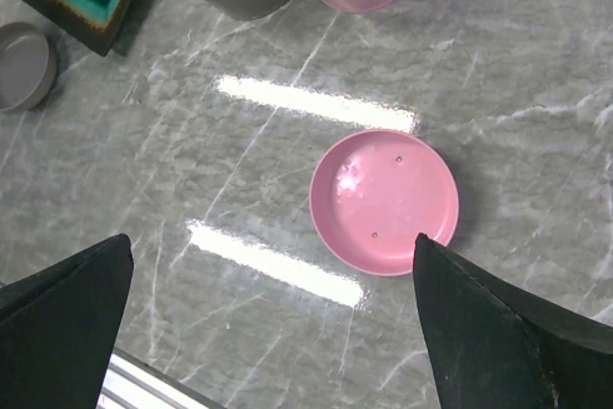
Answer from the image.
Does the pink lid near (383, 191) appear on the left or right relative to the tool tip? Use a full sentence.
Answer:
To reach the pink lid near (383, 191), the hand has to go right.
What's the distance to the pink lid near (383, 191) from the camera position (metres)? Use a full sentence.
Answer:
The distance between the lens and the pink lid near (383, 191) is 0.385 metres.
